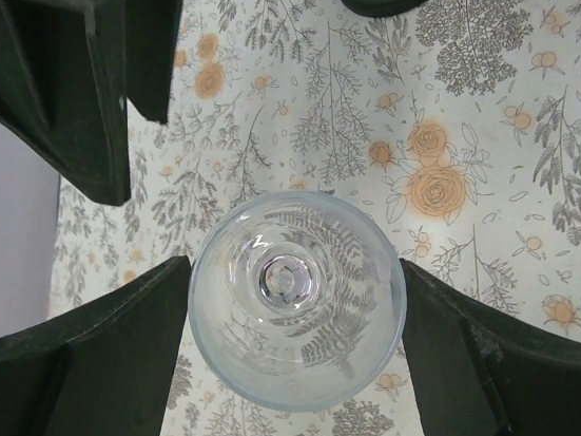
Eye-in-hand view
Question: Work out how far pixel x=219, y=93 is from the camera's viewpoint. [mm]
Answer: 432 mm

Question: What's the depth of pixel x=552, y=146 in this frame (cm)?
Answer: 28.7 cm

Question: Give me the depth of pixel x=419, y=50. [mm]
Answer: 340 mm

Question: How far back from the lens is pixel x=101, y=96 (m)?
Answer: 0.128 m

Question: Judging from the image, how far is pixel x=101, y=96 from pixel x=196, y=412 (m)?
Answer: 0.355 m

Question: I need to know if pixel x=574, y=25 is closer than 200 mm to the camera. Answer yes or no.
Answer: no

